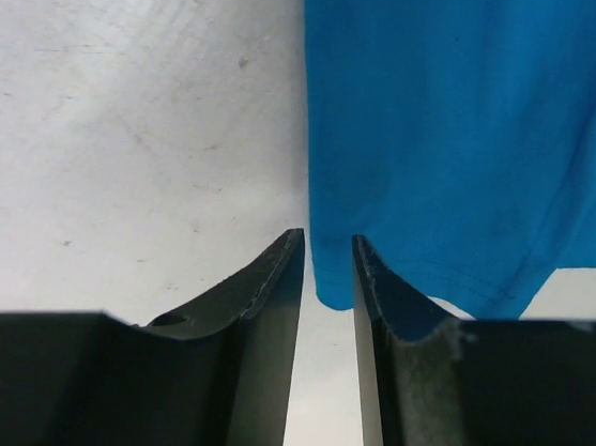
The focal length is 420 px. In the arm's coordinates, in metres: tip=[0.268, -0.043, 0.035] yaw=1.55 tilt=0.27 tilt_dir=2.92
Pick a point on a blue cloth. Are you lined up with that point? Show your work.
Blue cloth: at (495, 74)
Where the gripper would land: (325, 206)
Offset right in the picture ≈ 0.058 m
Offset up in the picture ≈ 0.052 m
Picture right, in the arm's axes = (cos(yaw), sin(yaw)) = (cos(1.55), sin(1.55)) = (0.021, 1.000)
Picture up, in the arm's axes = (-sin(yaw), cos(yaw)) = (-1.000, 0.021)
Move = offset right · picture right + offset up · picture up = 0.058 · (0.021, 1.000) + 0.052 · (-1.000, 0.021) = (-0.051, 0.059) m
New position = tip + move = (0.268, -0.043) + (-0.051, 0.059) = (0.217, 0.016) m
Length of the move = √((-0.051)² + 0.059²) = 0.078 m
Lined up (within 0.02 m)? 0.078 ≥ 0.02, so no
